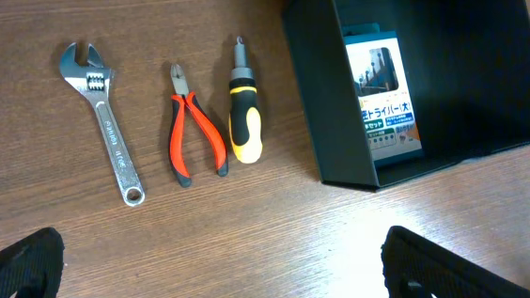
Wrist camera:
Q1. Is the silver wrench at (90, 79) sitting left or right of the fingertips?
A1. left

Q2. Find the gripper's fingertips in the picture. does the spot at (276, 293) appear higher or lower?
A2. Lower.

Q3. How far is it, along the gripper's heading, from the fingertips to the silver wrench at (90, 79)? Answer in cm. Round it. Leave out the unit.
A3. 18

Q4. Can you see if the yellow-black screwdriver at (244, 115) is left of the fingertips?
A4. No.

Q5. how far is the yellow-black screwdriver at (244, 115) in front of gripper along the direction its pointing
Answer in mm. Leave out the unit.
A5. 179

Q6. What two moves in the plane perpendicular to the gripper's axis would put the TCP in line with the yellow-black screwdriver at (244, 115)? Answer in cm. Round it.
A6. right: 1 and down: 3

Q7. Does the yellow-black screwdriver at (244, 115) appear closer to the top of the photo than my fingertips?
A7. Yes.

